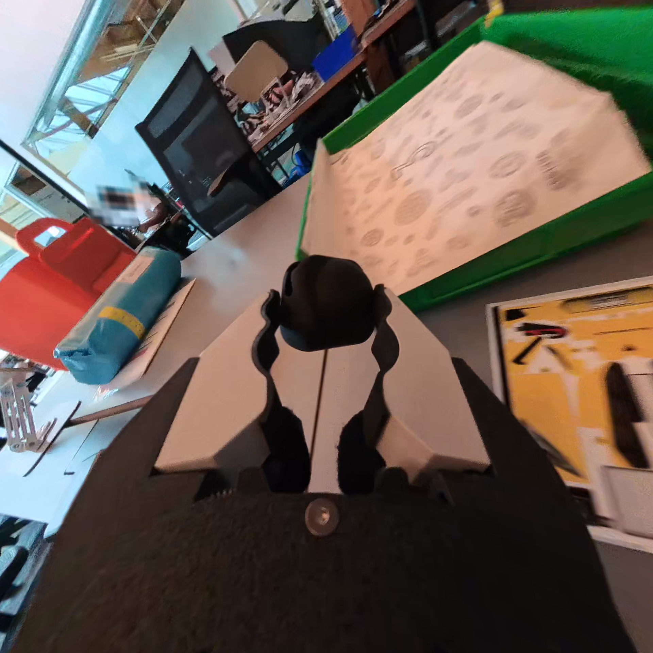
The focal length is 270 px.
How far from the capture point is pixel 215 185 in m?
0.771

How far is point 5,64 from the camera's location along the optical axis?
324.2 cm

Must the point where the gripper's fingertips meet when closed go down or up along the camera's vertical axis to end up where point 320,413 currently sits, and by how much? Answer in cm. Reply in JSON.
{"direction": "down", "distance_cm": 8.7}

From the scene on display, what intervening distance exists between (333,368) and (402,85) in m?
0.347

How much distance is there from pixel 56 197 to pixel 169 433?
23.043 feet

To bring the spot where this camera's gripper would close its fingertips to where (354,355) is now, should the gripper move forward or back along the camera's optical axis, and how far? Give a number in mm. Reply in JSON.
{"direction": "forward", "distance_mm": 96}

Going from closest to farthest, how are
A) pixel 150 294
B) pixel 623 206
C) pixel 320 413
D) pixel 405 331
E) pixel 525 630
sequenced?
pixel 525 630
pixel 405 331
pixel 623 206
pixel 320 413
pixel 150 294

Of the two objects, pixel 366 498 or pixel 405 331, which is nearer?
pixel 366 498

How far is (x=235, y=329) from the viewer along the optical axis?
10.9 centimetres

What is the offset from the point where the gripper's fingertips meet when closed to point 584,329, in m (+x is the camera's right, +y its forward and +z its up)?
(0.149, 0.006, -0.016)

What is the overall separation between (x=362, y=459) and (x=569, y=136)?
0.223 m

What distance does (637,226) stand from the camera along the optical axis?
6.89 inches

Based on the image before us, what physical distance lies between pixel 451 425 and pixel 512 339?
14.0 centimetres

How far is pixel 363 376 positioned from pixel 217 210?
1159mm

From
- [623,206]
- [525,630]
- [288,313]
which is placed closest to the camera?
[525,630]

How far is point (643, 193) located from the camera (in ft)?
0.461

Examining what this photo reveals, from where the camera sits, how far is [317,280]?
12.3cm

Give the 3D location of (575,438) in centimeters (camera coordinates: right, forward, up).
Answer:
(12.1, 13.3, -5.5)

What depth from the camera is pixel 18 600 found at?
93.0 cm

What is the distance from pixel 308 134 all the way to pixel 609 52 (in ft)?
6.575

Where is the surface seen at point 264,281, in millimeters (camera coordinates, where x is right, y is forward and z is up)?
(-103, 458, 75)

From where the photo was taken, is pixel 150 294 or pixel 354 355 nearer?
pixel 354 355

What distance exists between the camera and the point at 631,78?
5.78 inches

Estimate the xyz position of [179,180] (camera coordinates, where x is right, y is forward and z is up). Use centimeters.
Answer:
(-62.6, 116.8, 62.3)

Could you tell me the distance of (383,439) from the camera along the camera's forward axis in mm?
71

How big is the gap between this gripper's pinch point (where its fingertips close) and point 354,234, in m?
0.121

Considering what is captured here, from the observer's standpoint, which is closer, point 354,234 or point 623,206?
point 623,206
